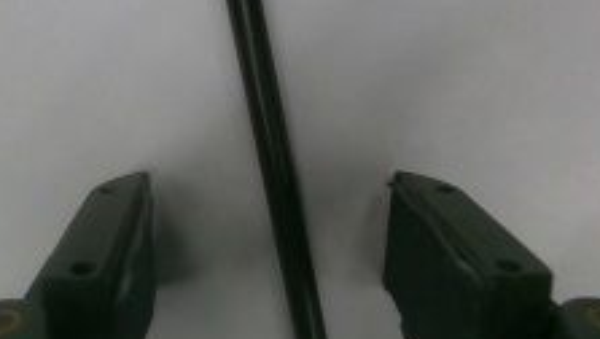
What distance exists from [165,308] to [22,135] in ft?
0.13

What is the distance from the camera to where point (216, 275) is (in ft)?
0.35

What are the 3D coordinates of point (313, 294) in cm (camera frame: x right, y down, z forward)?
(0.2, 2.3, 10.9)

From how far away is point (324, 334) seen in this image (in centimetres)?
11.1

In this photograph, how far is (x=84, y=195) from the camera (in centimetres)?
10.1

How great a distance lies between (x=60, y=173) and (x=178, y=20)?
0.03 m

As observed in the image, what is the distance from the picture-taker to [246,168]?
0.10 meters

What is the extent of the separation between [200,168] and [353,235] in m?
0.03

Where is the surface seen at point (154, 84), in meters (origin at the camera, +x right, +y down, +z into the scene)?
(-0.025, -0.015, 0.100)

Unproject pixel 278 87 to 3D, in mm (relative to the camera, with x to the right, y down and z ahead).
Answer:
(-4, -14, 103)

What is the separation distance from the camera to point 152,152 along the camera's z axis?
0.10 m

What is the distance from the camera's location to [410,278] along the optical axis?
0.284ft

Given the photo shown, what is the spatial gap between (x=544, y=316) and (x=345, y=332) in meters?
0.05

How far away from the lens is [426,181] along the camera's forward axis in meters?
0.09

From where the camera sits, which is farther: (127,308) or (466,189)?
(466,189)

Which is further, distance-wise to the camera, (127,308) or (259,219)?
(259,219)

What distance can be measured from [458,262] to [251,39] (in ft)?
0.17

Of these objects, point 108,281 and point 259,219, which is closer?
point 108,281

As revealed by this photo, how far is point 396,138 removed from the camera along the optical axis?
0.354 feet

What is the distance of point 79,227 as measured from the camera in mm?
73

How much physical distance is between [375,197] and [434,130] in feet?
0.05
